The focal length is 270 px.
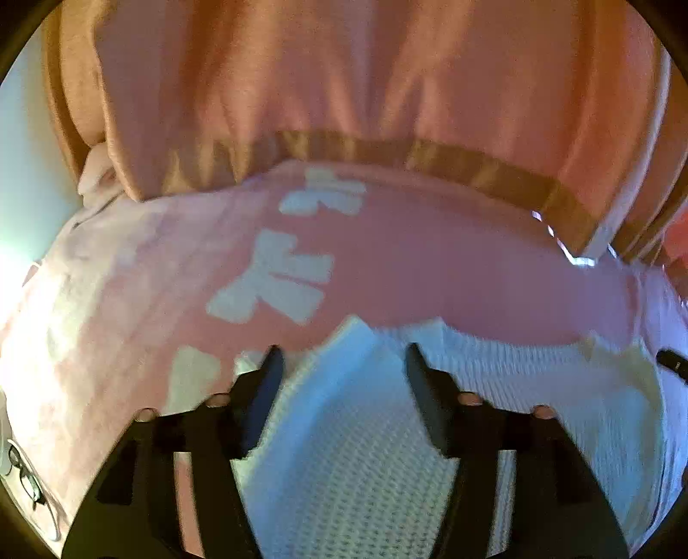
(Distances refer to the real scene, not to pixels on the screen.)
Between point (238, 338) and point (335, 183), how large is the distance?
0.233 m

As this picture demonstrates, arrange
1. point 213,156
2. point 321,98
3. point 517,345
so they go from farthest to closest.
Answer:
point 213,156 → point 321,98 → point 517,345

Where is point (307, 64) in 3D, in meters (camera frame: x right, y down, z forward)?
(-0.037, -0.217, 0.199)

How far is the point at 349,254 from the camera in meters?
0.265

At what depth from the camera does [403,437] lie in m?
0.147

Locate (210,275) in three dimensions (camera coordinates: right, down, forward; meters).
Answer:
(-0.130, -0.005, 0.236)

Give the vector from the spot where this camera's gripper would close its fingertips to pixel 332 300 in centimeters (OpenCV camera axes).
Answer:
(-1.0, -1.8, 9.8)

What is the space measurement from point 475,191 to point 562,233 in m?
0.158

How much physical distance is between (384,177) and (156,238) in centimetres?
30.5

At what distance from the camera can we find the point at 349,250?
26.7cm

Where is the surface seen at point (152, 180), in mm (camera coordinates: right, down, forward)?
(-263, -138, 277)

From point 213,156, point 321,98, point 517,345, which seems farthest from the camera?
point 213,156

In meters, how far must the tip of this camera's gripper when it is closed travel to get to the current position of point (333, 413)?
0.058

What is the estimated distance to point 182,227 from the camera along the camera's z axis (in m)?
0.272

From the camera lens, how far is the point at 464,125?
260 millimetres

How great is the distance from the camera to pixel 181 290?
0.223 m

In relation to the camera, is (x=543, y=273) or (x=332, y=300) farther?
(x=543, y=273)

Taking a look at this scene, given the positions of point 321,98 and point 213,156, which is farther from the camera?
point 213,156

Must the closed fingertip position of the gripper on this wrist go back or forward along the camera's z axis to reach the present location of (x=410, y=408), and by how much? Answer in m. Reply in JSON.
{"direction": "forward", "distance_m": 0.029}

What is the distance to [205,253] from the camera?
253mm

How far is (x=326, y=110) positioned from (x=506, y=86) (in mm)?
213

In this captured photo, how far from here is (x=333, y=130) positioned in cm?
28.6

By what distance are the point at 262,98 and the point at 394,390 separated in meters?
0.307

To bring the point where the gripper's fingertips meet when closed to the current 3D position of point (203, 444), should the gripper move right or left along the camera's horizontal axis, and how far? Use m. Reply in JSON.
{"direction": "left", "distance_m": 0.040}

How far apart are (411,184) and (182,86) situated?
32.3 centimetres

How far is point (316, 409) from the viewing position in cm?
15.8

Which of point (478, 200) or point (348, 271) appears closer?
point (348, 271)
